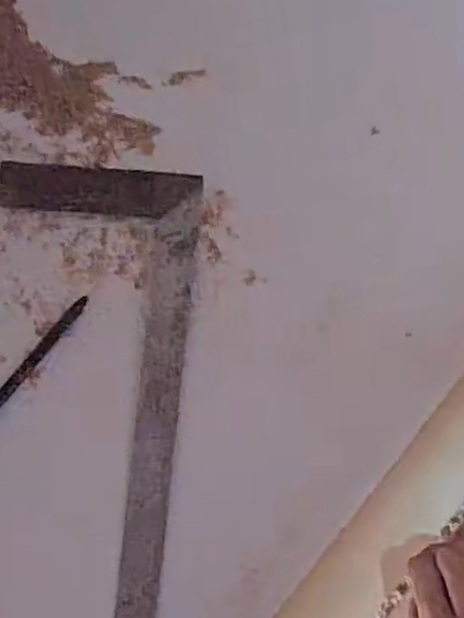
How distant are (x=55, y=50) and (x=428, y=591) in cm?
39.1

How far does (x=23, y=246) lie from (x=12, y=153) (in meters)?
0.060

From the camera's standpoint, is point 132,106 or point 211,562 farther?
point 132,106

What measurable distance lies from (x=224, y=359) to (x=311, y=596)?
0.149 metres

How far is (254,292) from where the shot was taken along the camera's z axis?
42.2 centimetres

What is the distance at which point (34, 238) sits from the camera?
43.2cm

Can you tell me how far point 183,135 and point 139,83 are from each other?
0.047 metres

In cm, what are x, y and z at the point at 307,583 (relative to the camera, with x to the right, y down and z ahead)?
(4.5, 16.1, 39.0)

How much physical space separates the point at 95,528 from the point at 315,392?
0.511 feet

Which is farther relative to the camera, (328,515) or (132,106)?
(132,106)

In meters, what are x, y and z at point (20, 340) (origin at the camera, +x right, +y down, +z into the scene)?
(-0.131, 0.019, 0.418)

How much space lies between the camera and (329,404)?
41.5cm

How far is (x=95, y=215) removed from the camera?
1.425 ft

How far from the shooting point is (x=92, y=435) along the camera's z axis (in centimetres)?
40.7

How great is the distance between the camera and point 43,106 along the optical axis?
450 mm

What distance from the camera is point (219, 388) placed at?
0.411 m

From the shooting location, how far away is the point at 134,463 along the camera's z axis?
403 mm

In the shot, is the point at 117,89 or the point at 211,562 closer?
the point at 211,562

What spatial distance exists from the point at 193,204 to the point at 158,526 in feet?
0.644

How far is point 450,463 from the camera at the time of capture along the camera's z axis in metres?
0.403

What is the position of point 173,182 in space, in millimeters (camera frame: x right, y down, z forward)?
(-37, -76, 434)
